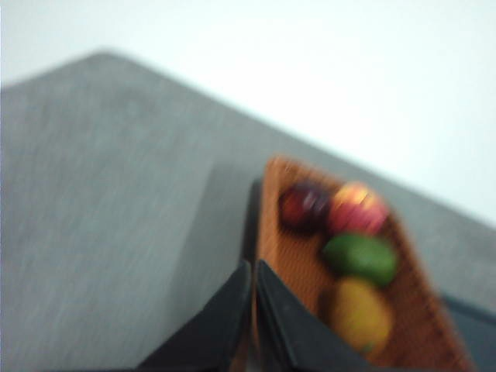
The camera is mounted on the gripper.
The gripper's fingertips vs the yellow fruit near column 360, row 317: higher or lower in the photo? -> higher
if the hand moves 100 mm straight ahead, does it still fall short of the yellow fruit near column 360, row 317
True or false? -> true
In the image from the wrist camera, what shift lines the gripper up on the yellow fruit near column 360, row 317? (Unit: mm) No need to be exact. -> 89 mm right; 136 mm down
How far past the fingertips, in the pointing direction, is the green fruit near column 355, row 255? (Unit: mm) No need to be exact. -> 217 mm
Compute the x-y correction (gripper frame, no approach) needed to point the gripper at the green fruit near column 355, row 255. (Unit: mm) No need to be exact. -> 105 mm right; 127 mm down
